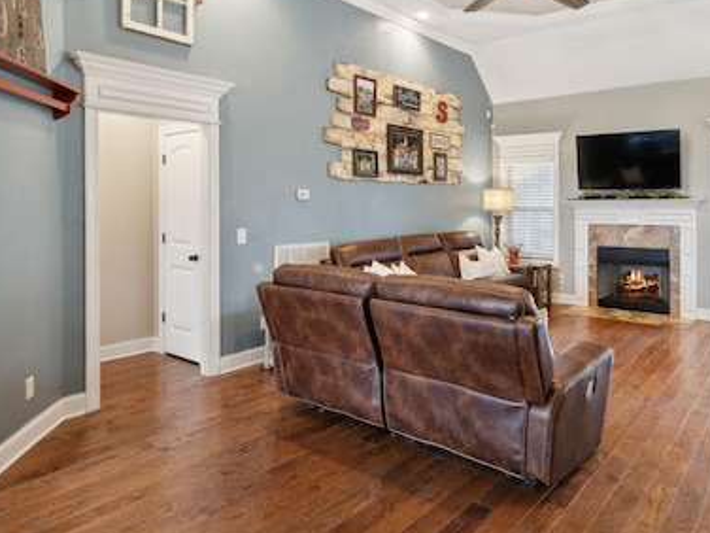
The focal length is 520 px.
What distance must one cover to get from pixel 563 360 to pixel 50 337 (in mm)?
3150

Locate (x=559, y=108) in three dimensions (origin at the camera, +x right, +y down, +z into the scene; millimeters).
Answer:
(2964, -2268, 6896)

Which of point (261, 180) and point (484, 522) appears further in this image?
point (261, 180)

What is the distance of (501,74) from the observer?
714cm

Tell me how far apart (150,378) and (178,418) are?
1019mm

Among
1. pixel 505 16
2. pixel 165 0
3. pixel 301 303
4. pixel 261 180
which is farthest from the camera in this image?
pixel 505 16

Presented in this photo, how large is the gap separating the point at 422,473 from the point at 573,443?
0.80m

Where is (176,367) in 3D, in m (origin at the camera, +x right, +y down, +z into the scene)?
(-1.50, 0.86, 4.89)

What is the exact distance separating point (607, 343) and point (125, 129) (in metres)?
5.17

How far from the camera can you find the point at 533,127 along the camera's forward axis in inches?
284

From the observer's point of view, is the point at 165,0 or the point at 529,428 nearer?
the point at 529,428

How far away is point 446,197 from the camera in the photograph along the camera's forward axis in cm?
687

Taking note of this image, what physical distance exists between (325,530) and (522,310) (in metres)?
1.27

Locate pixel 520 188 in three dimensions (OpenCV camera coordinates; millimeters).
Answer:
(2544, -1196, 7483)

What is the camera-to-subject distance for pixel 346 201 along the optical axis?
218 inches

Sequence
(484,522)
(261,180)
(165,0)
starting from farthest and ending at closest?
(261,180) → (165,0) → (484,522)

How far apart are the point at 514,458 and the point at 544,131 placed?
580 centimetres

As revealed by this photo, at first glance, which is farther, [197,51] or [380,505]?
[197,51]

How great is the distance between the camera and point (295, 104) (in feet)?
16.3

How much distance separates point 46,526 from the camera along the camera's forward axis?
2576 millimetres

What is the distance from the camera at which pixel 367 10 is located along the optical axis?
552 centimetres

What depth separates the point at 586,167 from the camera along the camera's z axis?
6487 millimetres

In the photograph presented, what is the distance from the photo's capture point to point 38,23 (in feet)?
10.8
